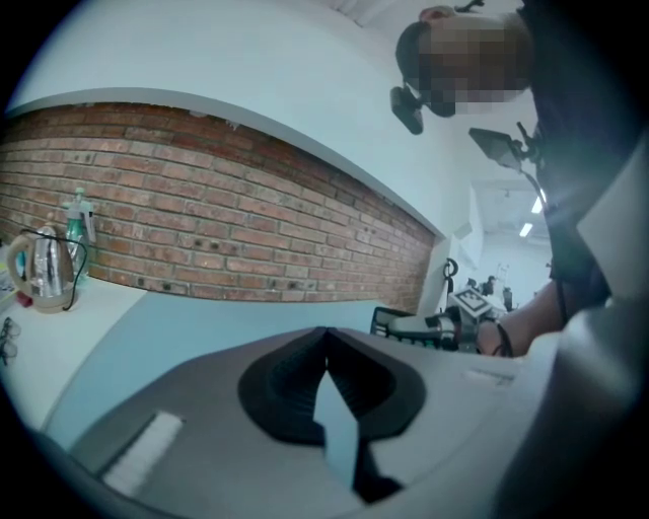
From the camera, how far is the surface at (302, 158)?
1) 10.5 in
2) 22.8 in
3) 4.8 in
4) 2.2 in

2

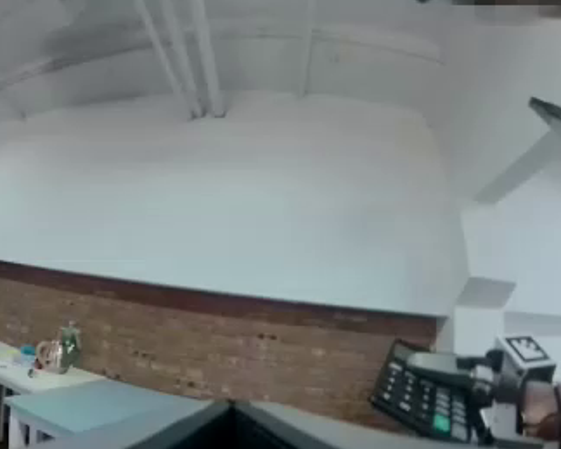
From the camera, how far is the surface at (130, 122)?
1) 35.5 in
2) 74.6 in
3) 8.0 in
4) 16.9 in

2

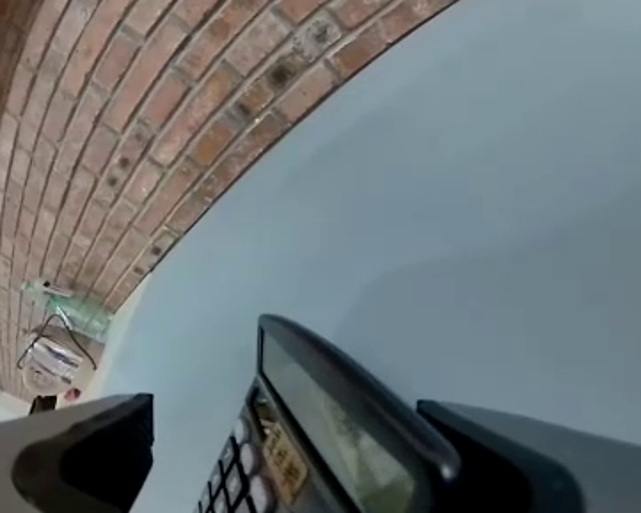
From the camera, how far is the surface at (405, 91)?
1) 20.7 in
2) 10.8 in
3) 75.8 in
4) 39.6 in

2

